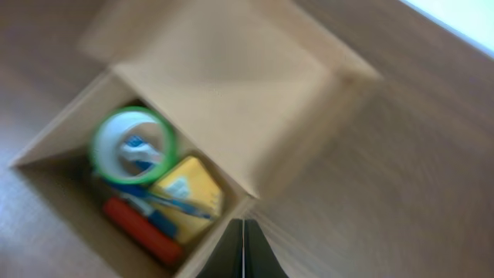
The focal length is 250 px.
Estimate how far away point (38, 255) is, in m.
0.311
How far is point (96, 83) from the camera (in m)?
0.243
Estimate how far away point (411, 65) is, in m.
0.365
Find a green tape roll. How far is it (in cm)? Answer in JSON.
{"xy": [131, 118], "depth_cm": 31.0}
